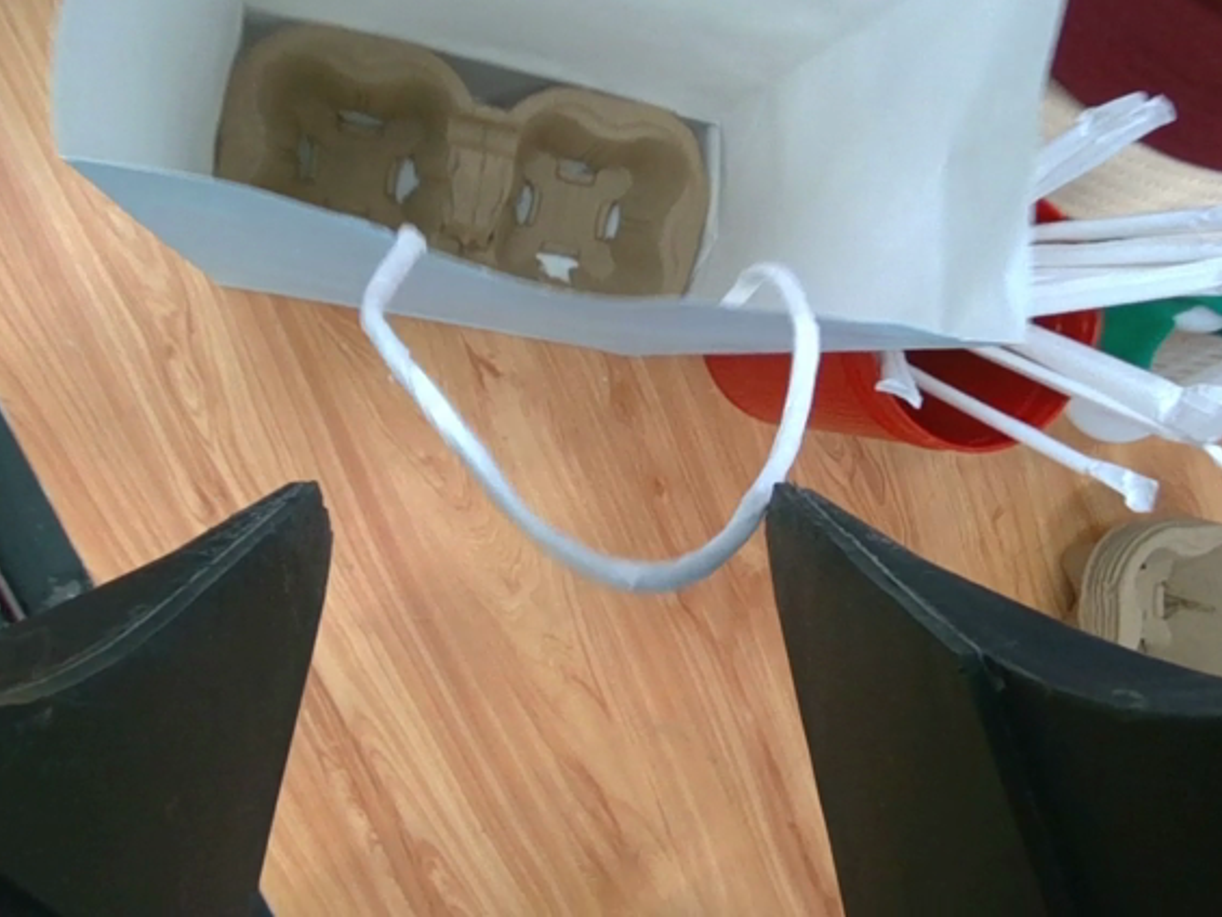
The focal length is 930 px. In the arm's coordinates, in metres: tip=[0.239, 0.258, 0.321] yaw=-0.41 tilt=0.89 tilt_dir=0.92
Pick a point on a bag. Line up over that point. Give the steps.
Bag: at (809, 9)
Spot straight below the gripper: (373, 414)
Error right in the picture ≈ 0.131 m
Error up in the picture ≈ 0.141 m
Picture right, in the arm's axes = (cos(yaw), sin(yaw)) = (cos(-0.41), sin(-0.41)) = (0.917, -0.399)
Picture up, in the arm's axes = (-sin(yaw), cos(yaw)) = (0.399, 0.917)
Move = error right × picture right + error up × picture up = 0.131 × (0.917, -0.399) + 0.141 × (0.399, 0.917) = (0.176, 0.077) m
Goal = tip + move = (0.239, 0.258) + (0.176, 0.077) = (0.415, 0.335) m
Length of the move = √(0.176² + 0.077²) = 0.192 m
Already lined up (within 0.02 m)? 0.192 ≥ 0.02, so no
